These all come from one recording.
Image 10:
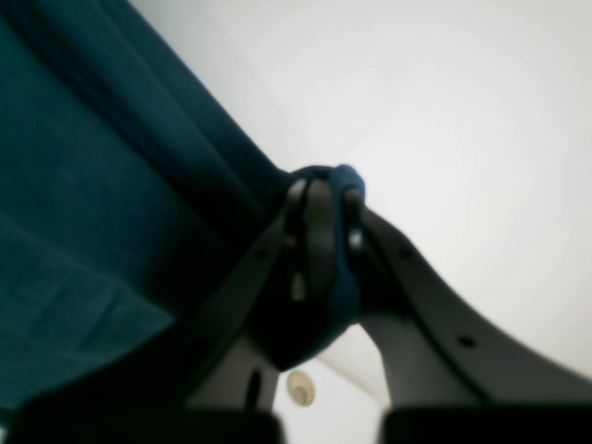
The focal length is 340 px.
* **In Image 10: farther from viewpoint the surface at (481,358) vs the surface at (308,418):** the surface at (308,418)
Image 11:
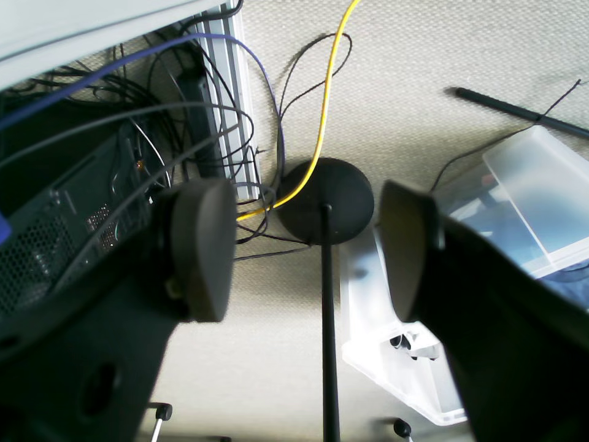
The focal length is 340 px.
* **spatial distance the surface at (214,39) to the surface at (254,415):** 158.7 centimeters
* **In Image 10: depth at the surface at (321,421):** 65.9 centimeters
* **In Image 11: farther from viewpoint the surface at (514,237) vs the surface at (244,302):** the surface at (244,302)
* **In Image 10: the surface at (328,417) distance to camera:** 66.0 centimeters
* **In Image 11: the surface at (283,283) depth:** 97.5 centimeters
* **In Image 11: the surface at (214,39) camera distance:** 53.8 centimeters
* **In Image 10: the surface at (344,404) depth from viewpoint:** 66.3 centimeters
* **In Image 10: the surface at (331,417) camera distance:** 66.2 centimeters
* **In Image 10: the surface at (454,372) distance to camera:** 5.0 centimeters
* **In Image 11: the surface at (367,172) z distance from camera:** 72.8 centimeters
